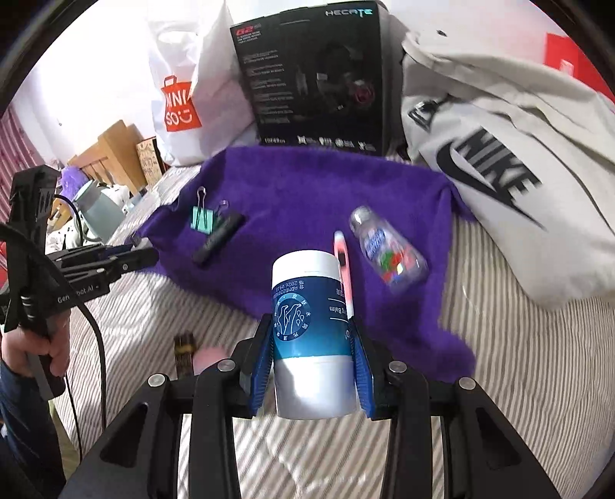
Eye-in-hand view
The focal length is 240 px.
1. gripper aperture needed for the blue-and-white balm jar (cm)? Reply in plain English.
3.2 centimetres wide.
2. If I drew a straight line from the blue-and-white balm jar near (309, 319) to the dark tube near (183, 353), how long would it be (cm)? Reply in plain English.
It's about 16.0 centimetres.
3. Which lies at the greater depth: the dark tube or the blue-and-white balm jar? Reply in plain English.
My answer is the dark tube.
